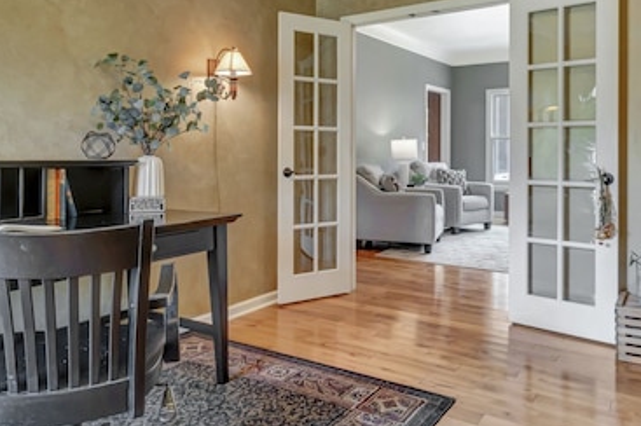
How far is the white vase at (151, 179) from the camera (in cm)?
238.7
